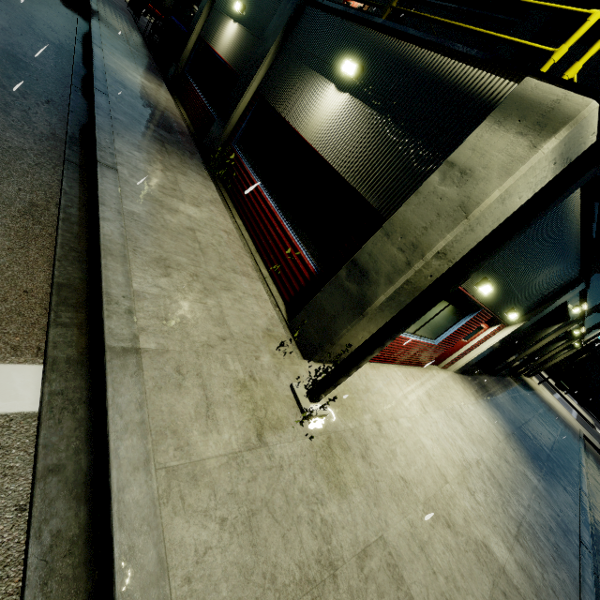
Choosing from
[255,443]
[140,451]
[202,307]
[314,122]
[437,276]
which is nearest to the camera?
[140,451]

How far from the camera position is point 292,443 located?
143 inches

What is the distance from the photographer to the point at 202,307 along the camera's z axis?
14.2 feet

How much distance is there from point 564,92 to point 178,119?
36.5 ft

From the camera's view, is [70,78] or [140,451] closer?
[140,451]

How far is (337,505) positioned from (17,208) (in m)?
5.29

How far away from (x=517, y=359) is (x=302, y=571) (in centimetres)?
1794

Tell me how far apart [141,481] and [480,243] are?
12.6ft

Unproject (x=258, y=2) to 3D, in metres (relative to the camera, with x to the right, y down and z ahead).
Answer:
(-1.40, -9.96, 10.04)

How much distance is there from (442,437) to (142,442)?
6263 millimetres

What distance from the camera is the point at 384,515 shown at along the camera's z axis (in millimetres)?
3805

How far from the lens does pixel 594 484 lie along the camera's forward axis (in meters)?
14.9

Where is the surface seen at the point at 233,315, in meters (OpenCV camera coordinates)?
(-1.03, 0.24, 4.68)

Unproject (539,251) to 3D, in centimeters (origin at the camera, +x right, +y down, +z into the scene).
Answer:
(510, -103, 639)

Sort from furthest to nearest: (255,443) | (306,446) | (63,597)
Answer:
1. (306,446)
2. (255,443)
3. (63,597)

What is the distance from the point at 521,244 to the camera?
18.8ft

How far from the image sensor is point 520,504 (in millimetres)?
6734

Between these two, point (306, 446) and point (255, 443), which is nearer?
point (255, 443)

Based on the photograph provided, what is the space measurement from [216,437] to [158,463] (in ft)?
2.01

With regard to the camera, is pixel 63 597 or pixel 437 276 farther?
pixel 437 276

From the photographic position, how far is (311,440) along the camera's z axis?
3.79 metres

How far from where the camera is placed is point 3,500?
79.0 inches

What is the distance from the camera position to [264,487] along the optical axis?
9.86 ft
